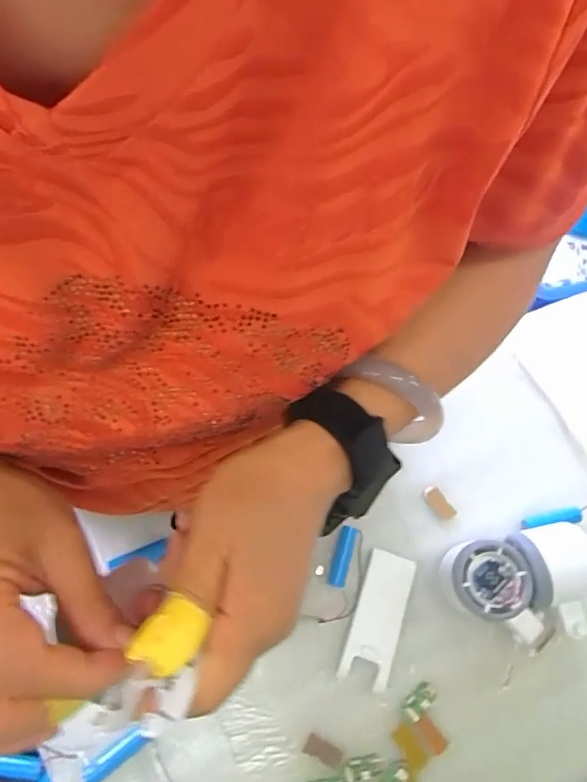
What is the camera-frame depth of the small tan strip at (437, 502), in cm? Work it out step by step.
Opposite edges: (426, 488), (450, 520)
Actual span across the line of sight ~ 3.5 cm
Apparent span = sqrt((450 - 426)**2 + (520 - 488)**2) = 40 px
Focal length ~ 530 px
Depth = focal length * actual span / apparent span = 530 * 3.5 / 40 = 46.4 cm
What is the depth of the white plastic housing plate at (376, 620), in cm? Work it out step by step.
Opposite edges: (410, 560), (373, 691)
Actual span across the line of sight ~ 11.0 cm
Apparent span = sqrt((410 - 373)**2 + (691 - 560)**2) = 136 px
Depth = focal length * actual span / apparent span = 530 * 11.0 / 136 = 42.9 cm
